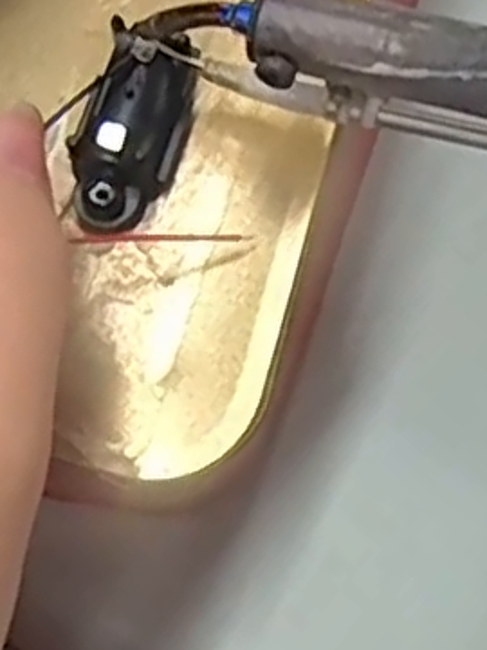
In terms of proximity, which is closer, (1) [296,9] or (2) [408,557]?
(1) [296,9]

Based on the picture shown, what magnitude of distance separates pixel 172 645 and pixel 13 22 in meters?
0.132

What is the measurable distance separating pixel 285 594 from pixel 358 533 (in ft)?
0.067

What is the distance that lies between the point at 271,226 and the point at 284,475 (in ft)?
0.232

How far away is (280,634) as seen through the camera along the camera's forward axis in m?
0.231

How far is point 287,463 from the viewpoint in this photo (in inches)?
9.27

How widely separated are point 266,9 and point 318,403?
103 millimetres

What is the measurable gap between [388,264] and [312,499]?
0.055 meters

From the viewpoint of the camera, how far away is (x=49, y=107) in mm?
194

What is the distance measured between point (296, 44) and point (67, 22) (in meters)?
0.060

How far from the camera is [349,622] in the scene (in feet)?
0.759

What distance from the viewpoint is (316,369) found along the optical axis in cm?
23.9

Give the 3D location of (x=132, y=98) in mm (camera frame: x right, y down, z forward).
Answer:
(-19, -39, 180)

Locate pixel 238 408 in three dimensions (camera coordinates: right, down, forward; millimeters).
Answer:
(-1, 14, 179)

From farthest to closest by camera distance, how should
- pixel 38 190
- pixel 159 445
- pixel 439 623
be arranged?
pixel 439 623, pixel 159 445, pixel 38 190

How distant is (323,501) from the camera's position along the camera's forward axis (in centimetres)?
23.6

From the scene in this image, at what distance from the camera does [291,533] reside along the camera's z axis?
23.4cm

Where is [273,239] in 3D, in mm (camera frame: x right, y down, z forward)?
(5, -15, 185)

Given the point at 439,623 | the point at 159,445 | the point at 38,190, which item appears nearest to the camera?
the point at 38,190

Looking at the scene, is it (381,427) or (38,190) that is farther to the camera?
(381,427)

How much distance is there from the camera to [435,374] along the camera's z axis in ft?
0.795

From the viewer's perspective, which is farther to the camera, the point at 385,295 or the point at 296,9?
the point at 385,295

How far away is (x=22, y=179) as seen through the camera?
0.152m
